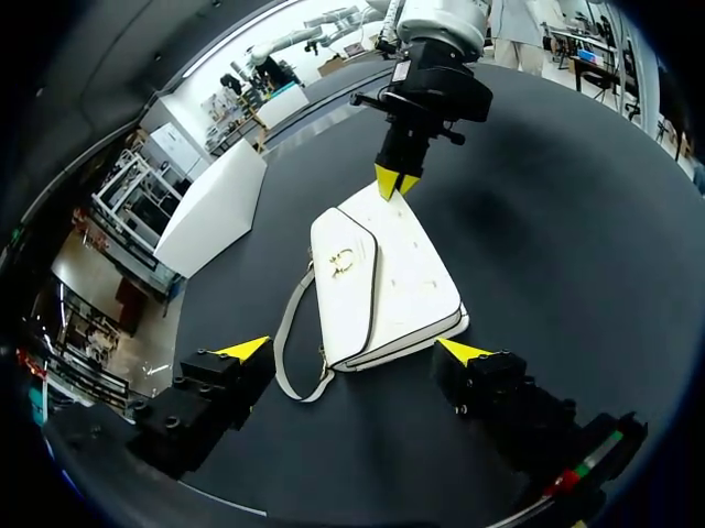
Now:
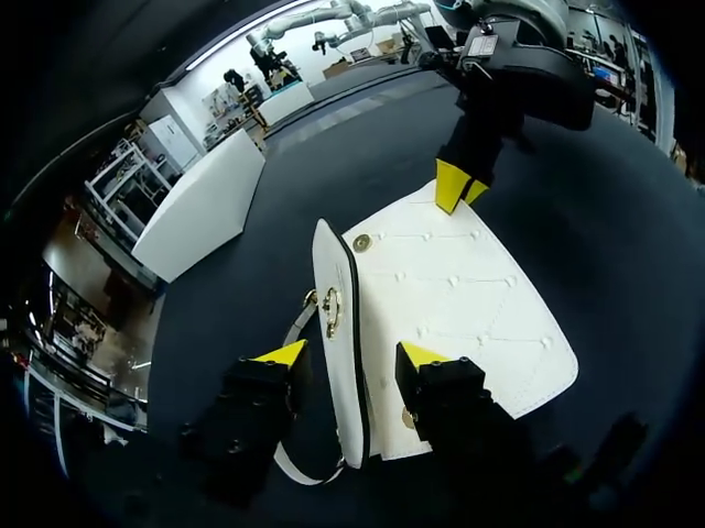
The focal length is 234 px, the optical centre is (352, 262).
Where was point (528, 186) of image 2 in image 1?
[482, 174]
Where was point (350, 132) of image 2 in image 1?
[340, 136]
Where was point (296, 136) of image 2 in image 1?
[294, 141]
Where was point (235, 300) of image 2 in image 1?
[248, 284]
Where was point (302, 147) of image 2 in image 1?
[298, 152]
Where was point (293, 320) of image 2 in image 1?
[293, 293]
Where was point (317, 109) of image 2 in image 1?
[312, 111]
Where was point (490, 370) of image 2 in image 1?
[413, 308]
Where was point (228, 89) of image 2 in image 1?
[226, 93]
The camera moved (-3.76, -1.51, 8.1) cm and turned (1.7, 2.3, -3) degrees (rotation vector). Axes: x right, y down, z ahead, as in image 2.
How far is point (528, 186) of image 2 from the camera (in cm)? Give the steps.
Same point in image 1: (482, 174)
Lens distortion: too large to triangulate
Depth by eye ≈ 22.9 cm
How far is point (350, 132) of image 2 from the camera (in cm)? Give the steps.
Same point in image 1: (340, 136)
Lens distortion: too large to triangulate
Depth by eye ≈ 54.7 cm
